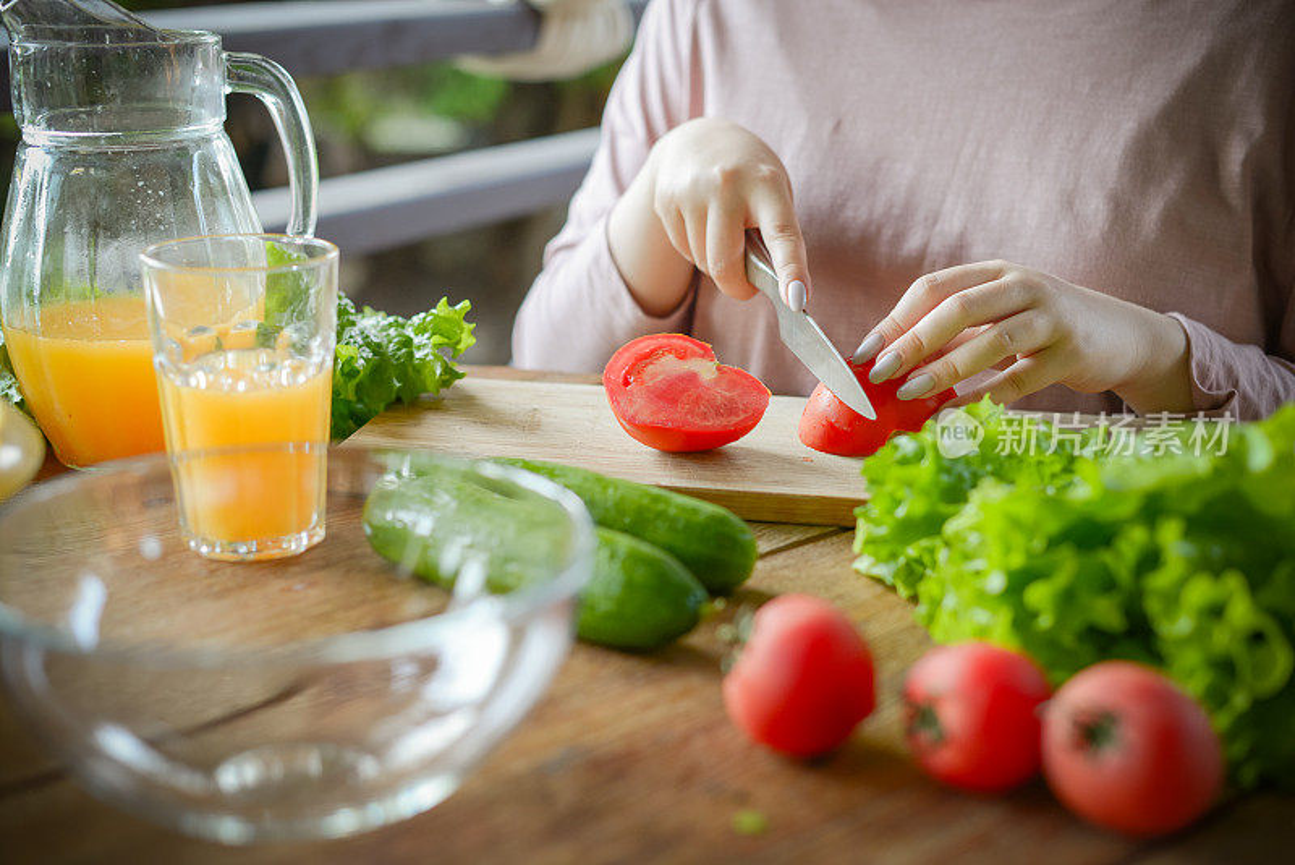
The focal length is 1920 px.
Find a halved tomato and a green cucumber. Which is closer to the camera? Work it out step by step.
Halved tomato: at (680, 394), depth ≈ 89.7 cm
Green cucumber: at (530, 554), depth ≈ 68.9 cm
Comparison: 68.9 < 89.7
Closer to the camera: green cucumber
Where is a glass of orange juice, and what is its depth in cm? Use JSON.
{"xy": [245, 387], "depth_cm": 77.1}
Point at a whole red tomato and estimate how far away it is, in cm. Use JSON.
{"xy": [1130, 750], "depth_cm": 59.9}
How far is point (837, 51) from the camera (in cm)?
109.0
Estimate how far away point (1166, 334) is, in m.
0.953
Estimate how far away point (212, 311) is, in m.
0.759
